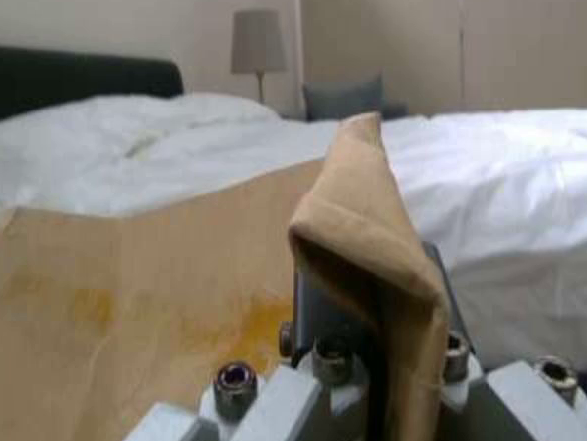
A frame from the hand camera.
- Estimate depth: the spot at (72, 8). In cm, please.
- approximately 163.4cm
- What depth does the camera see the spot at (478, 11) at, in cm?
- approximately 330.4cm
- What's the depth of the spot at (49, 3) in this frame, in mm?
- approximately 1554mm
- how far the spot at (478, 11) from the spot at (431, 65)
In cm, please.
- approximately 40.5cm
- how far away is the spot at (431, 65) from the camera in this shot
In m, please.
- approximately 3.441m
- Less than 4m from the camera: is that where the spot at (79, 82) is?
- yes
